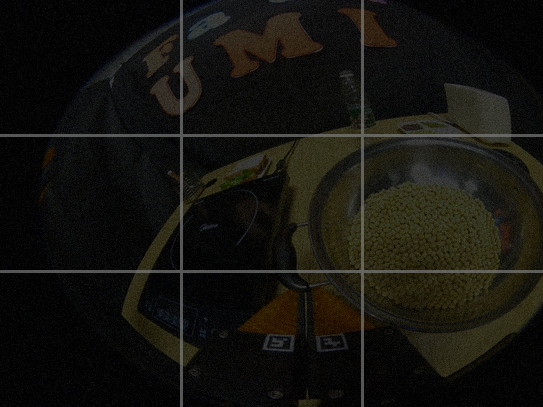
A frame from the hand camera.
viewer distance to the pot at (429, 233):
146 millimeters
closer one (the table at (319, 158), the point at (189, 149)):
The table at (319, 158)
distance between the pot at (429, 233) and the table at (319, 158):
342 millimeters
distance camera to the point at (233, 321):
147 millimeters
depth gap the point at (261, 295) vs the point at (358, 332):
109 millimeters
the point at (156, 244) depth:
481 millimeters
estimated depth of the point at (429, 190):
183 millimeters
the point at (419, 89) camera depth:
386 millimeters
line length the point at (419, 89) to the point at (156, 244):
1134 millimeters
